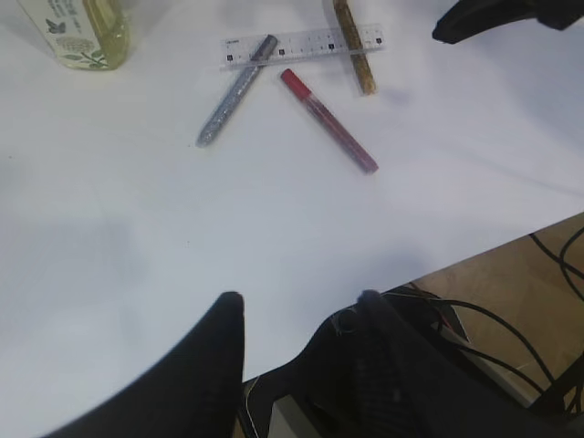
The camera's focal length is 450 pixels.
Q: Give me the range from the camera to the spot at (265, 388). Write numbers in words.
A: ninety-six centimetres
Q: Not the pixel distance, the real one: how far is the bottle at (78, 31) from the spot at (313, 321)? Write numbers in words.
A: thirty-one centimetres
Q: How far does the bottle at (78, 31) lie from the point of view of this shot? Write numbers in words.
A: thirty-five centimetres
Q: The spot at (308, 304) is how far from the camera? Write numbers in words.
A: forty centimetres
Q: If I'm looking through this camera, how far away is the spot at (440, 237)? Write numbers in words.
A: forty-four centimetres
